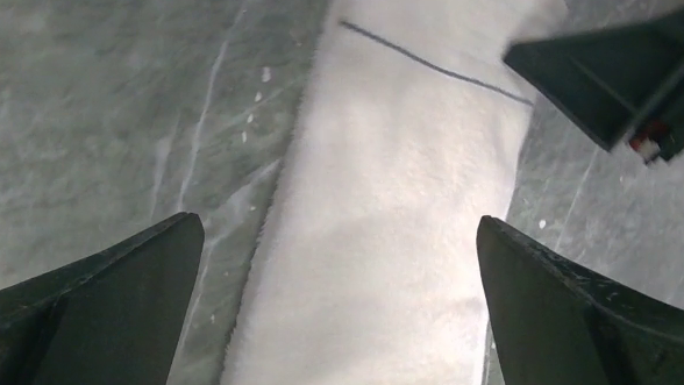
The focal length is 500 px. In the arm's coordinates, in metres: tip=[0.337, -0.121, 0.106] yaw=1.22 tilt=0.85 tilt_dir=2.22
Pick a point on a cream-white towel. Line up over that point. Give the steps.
Cream-white towel: pixel (357, 346)
Where the gripper would land: (232, 162)
Offset right in the picture ≈ 0.071 m
Offset up in the picture ≈ -0.120 m
Picture right, in the arm's axes = (cos(yaw), sin(yaw)) = (cos(1.22), sin(1.22)) = (0.344, 0.939)
Picture up, in the arm's axes = (-sin(yaw), cos(yaw)) = (-0.939, 0.344)
Move = offset right * picture right + offset up * picture up = 0.071 * (0.344, 0.939) + (-0.120) * (-0.939, 0.344) = (0.137, 0.025) m
New position = tip + move = (0.337, -0.121) + (0.137, 0.025) = (0.474, -0.096) m
Distance to move = sqrt(0.137^2 + 0.025^2) = 0.139 m
Already lined up (within 0.02 m)? 0.139 >= 0.02, so no
